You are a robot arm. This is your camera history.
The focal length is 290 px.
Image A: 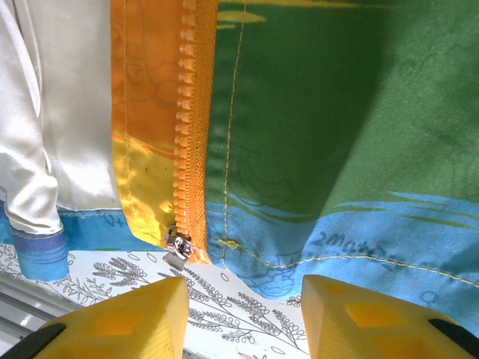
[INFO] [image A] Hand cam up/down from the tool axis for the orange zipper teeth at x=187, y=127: Up
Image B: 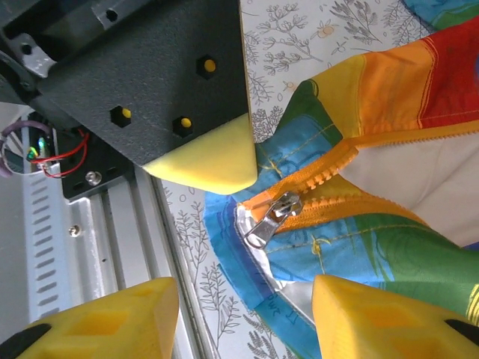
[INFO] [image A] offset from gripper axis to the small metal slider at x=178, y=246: 2.3 cm to the left; 0.7 cm up
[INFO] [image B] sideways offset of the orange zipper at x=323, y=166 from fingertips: 3.0 cm to the right
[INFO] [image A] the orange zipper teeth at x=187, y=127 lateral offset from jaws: 1.7 cm to the left
